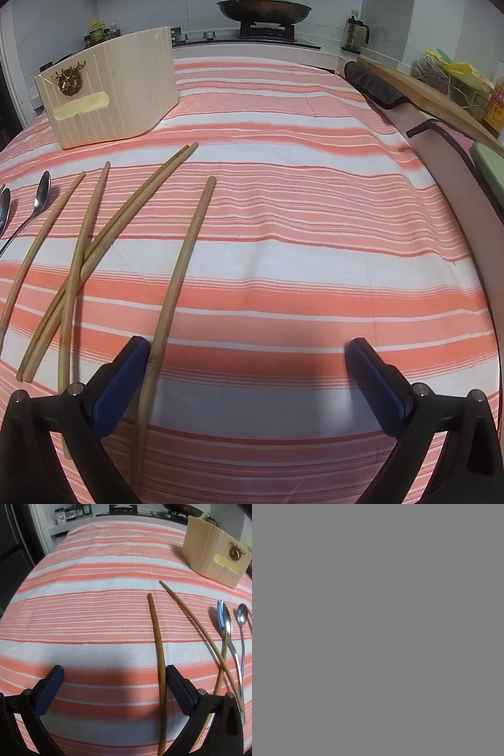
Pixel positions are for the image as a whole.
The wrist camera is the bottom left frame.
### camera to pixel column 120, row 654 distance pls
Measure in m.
0.120 m

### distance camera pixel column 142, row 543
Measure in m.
0.269 m

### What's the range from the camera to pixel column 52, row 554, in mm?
255 mm

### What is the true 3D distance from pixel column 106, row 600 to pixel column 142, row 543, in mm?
243 mm

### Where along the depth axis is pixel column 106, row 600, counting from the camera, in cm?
15.6 cm

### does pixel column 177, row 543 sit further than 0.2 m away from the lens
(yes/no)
yes

